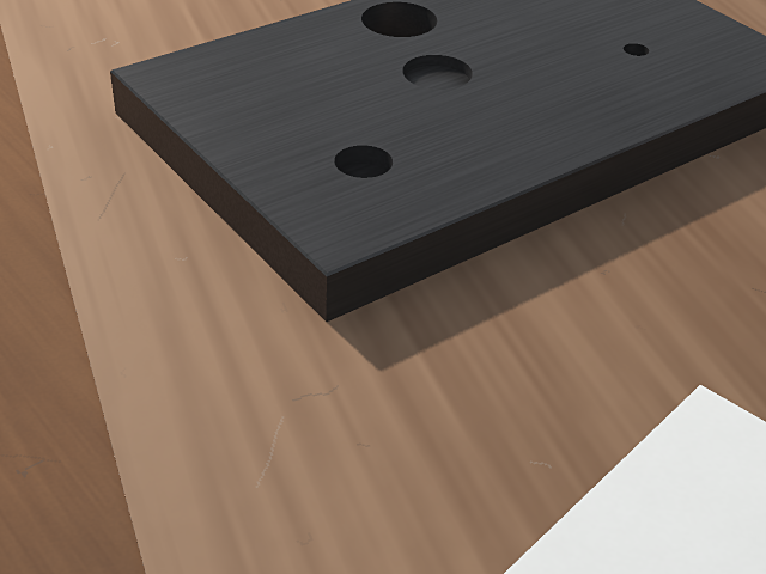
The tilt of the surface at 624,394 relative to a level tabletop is 0 degrees.
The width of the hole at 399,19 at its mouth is 2.0 cm.
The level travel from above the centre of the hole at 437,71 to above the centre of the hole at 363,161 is 4.4 cm.
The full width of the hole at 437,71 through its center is 1.7 cm.
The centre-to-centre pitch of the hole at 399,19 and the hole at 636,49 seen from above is 6.1 cm.
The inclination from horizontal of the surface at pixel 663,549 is 0 degrees.
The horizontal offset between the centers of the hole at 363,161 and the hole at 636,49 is 8.7 cm.
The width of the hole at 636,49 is 0.7 cm.
